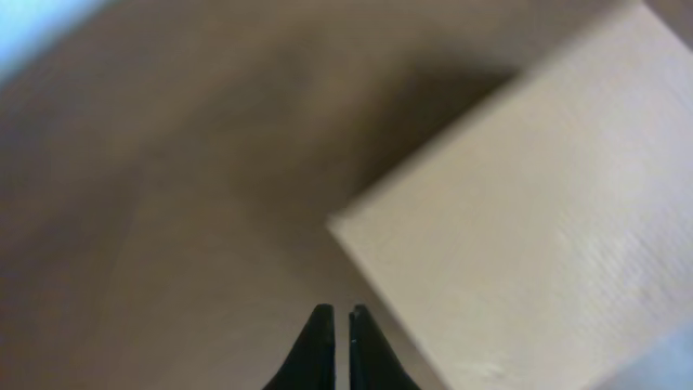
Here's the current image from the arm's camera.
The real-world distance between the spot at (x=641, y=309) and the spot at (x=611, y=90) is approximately 111 mm.
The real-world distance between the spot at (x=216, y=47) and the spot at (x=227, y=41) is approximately 12 mm.
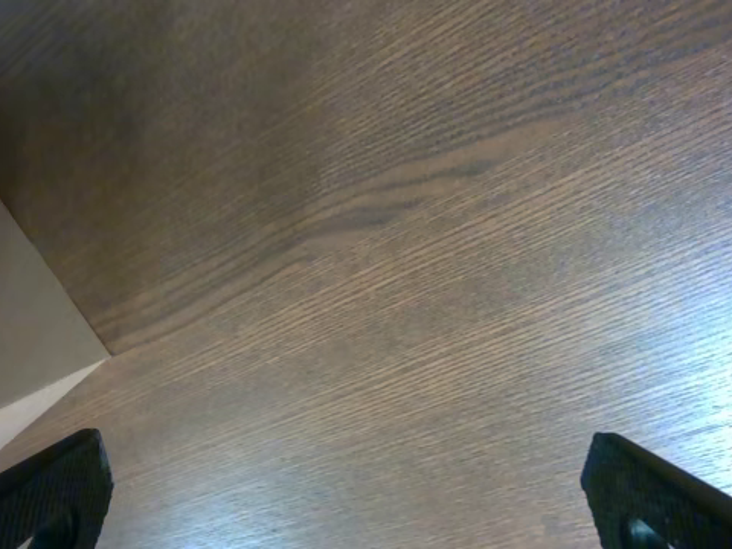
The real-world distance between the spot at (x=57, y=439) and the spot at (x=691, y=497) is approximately 368 mm.
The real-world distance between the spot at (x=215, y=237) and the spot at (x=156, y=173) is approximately 50 mm.
